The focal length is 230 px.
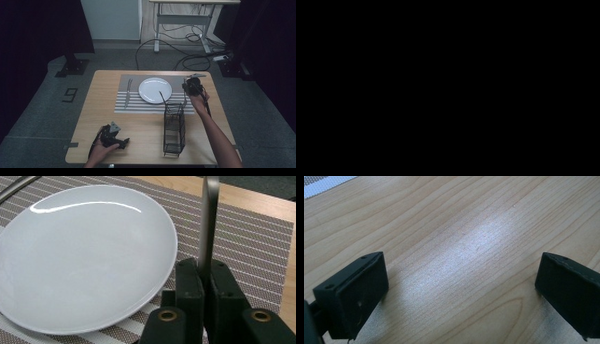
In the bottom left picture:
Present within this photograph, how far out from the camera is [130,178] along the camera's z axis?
0.362 metres

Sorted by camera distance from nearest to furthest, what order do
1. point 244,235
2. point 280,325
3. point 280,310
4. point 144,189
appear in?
point 280,325 < point 280,310 < point 244,235 < point 144,189

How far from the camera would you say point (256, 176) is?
1.310 m

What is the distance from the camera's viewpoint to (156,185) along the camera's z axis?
349 millimetres

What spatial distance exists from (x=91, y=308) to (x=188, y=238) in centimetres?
13.6

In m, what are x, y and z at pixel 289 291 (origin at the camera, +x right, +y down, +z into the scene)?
(0.151, 0.034, 0.230)

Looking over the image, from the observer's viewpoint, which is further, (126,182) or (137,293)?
(126,182)

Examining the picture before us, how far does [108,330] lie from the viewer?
22.9 centimetres

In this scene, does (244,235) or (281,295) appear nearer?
(281,295)

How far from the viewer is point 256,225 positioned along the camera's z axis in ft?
0.942

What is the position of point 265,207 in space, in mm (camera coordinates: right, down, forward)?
(161, -72, 304)

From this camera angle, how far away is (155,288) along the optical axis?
0.228m

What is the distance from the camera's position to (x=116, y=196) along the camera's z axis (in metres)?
0.321

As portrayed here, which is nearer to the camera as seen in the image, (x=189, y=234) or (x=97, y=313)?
(x=97, y=313)

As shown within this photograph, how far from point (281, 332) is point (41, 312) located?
227 mm

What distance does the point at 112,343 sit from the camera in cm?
22.1

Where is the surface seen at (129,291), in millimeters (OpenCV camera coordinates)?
(-18, 32, 243)

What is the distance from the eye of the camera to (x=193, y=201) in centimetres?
32.2

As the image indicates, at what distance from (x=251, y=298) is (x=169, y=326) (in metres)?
0.194

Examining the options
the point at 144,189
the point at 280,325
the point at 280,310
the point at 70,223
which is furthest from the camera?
the point at 144,189

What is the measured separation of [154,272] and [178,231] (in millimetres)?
72

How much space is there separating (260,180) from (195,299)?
144.8 cm

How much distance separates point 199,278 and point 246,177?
1.430 meters
